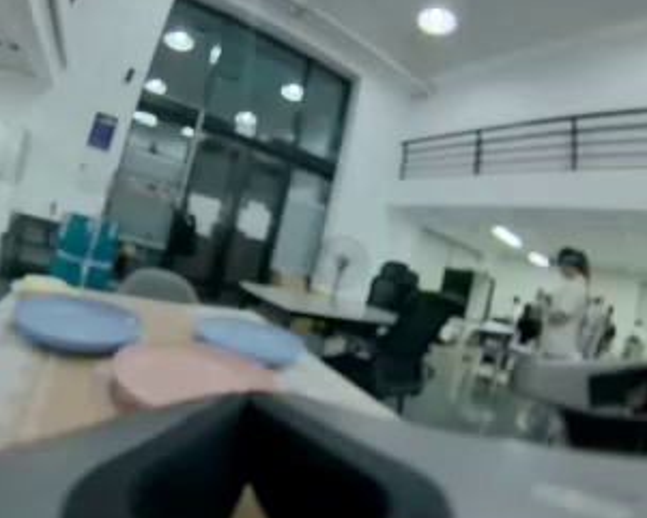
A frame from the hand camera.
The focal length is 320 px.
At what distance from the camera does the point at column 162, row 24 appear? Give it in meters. 3.25
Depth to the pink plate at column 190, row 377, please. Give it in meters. 0.46
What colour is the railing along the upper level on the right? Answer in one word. Black
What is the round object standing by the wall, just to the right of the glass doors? An electric fan
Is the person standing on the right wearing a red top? No, the person on the right is wearing a white top.
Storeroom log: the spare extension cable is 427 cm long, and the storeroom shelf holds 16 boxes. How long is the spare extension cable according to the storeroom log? 427 cm
